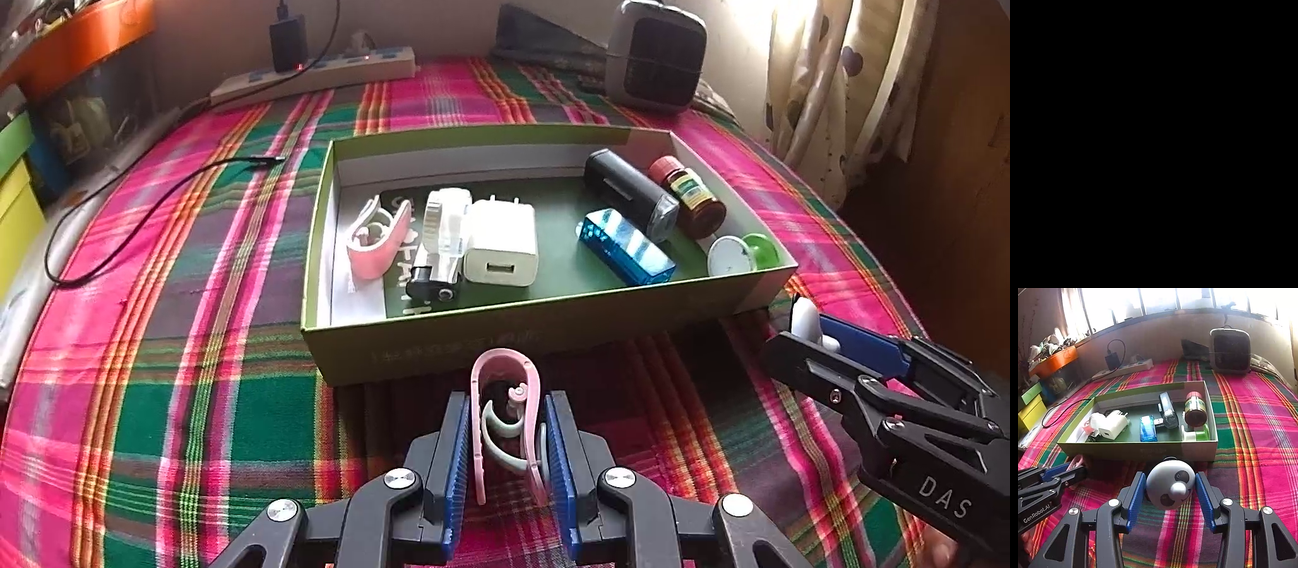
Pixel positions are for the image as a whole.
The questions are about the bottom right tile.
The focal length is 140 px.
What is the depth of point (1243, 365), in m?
0.297
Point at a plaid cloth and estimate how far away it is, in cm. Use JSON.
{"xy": [1272, 447], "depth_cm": 15.3}
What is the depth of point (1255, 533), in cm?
5.8
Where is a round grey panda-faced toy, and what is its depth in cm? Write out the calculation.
Position in the image: (1171, 484)
Endpoints: (1150, 471), (1188, 496)
Apparent size = √((1188 - 1150)² + (496 - 471)²) = 45 px
Real size ≈ 3.7 cm
Depth = focal length · real size / apparent size = 140 · 3.7 / 45 = 11.5 cm
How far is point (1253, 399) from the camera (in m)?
0.235
